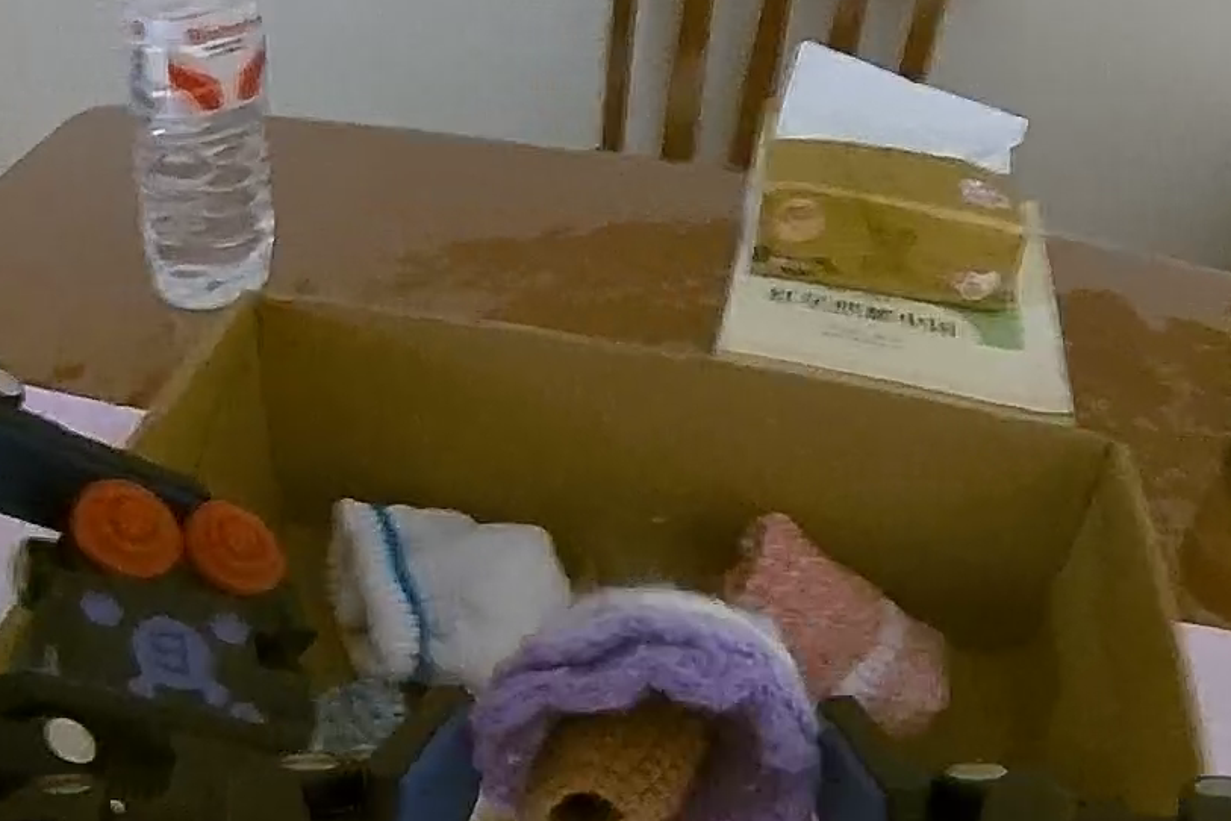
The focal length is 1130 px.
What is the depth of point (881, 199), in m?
0.508
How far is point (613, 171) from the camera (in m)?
0.653
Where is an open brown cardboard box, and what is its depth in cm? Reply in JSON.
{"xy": [688, 418], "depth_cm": 35.2}
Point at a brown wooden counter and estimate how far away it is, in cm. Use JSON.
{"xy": [536, 244], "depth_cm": 58.4}
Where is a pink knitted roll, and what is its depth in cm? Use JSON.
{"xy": [832, 615], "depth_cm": 33.4}
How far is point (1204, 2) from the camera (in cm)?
111.4
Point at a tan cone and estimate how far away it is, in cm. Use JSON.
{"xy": [650, 752], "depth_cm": 12.7}
